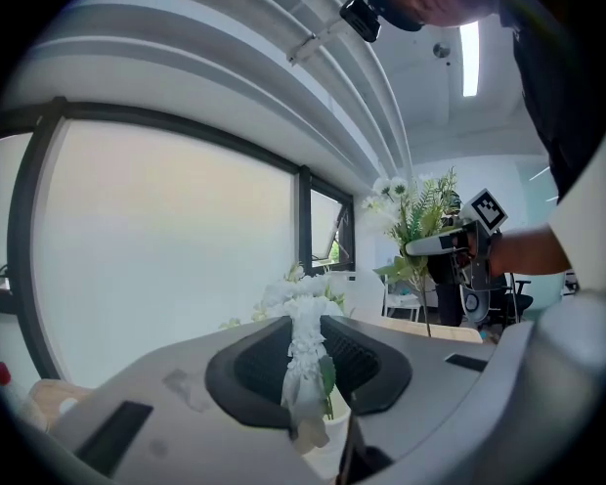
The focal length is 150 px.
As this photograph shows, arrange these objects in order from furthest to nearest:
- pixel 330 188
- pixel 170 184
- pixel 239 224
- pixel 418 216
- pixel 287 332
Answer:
pixel 330 188 → pixel 239 224 → pixel 170 184 → pixel 418 216 → pixel 287 332

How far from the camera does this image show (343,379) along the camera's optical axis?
7.6cm

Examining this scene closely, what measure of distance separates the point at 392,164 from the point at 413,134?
1.845 meters

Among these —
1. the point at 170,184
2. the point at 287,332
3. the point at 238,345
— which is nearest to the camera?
the point at 238,345

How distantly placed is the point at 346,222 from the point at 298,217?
0.743 m

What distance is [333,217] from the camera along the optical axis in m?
1.397

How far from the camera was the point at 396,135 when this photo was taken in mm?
710

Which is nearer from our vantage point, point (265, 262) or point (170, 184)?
point (170, 184)

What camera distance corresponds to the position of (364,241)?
58.61 inches

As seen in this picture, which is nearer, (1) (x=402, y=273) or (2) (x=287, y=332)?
(2) (x=287, y=332)

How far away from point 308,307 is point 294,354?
0.128 feet

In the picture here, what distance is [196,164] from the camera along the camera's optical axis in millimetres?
521

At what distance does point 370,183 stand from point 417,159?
1.717m

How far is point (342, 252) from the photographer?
4.993ft

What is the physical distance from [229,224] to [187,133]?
1.507 feet

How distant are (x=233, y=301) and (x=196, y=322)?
0.199 m

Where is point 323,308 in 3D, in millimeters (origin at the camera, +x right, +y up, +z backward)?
(16, -52, -110)

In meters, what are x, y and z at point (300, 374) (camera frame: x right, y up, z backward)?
(-0.002, -0.104, -0.092)

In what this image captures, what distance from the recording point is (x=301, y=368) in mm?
94

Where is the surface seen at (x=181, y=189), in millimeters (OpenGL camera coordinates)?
(-501, 222, -487)

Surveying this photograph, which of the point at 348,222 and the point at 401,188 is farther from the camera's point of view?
the point at 348,222

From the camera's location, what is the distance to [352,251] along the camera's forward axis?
1.546m

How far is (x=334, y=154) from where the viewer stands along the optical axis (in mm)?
821
